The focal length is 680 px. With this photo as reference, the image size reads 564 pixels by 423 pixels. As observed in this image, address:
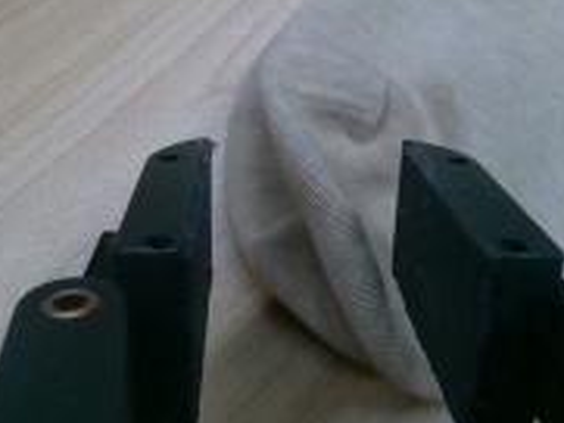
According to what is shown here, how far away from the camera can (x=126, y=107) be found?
14.5 centimetres

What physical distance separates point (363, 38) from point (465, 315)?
2.73 inches

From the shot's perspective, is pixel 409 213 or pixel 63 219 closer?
pixel 409 213

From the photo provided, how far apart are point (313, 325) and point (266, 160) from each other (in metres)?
0.03

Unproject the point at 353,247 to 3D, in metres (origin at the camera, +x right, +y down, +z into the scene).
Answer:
(0.010, 0.005, 0.100)

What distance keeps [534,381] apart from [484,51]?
3.31 inches

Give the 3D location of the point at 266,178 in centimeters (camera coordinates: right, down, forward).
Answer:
(-0.3, -0.6, 12.1)

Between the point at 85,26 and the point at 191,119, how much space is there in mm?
36

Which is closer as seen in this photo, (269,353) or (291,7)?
(269,353)

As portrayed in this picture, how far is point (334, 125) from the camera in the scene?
108 mm

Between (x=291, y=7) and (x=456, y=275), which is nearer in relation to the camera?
(x=456, y=275)

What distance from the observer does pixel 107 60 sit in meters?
0.15

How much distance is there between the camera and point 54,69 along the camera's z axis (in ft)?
0.48

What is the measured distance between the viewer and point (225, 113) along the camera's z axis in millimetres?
145

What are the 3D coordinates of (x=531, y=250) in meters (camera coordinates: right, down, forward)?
(0.026, 0.004, 0.072)

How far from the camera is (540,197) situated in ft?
0.40

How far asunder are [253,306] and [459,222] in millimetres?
60

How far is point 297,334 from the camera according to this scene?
0.13 m

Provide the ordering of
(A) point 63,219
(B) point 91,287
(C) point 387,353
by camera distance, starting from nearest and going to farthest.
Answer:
(B) point 91,287 < (C) point 387,353 < (A) point 63,219

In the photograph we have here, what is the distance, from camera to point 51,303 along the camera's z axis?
0.230 feet

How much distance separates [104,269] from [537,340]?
0.05 m

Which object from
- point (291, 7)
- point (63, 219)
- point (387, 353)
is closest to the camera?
point (387, 353)

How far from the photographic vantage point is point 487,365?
7.4 cm
